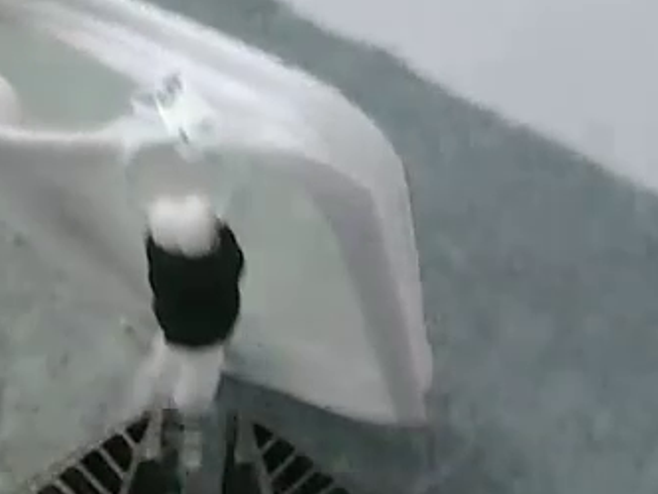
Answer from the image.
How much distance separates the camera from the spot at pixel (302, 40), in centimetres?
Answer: approximately 53.2 cm
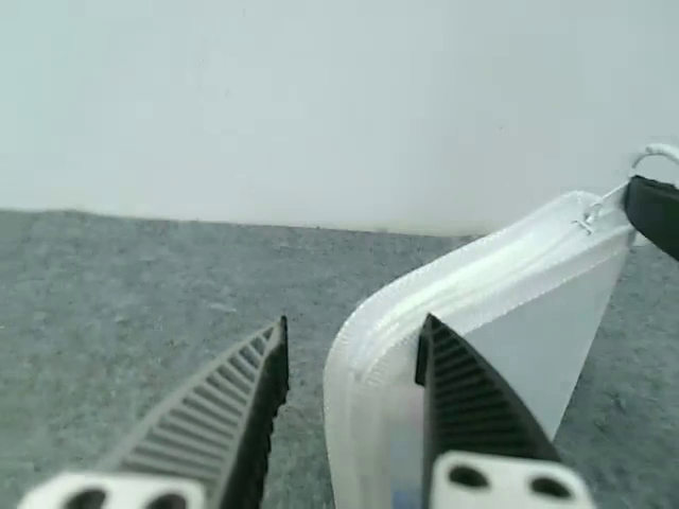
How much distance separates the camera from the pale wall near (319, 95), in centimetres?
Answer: approximately 44.2 cm
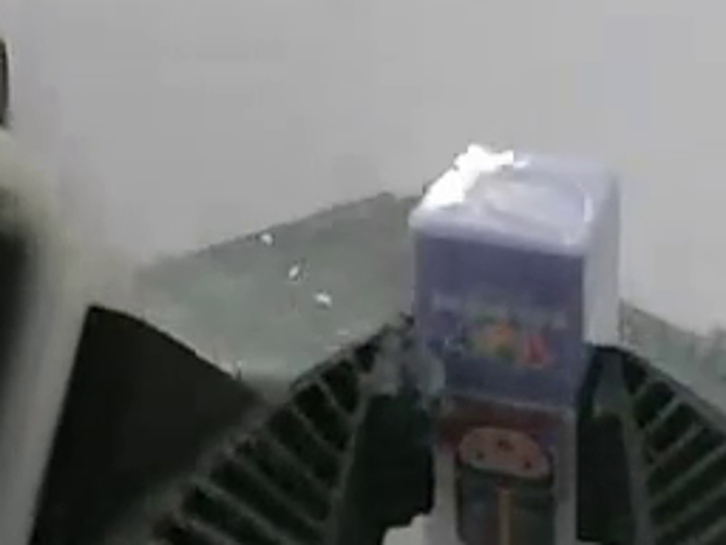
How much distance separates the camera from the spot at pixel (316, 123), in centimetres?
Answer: approximately 90.9 cm
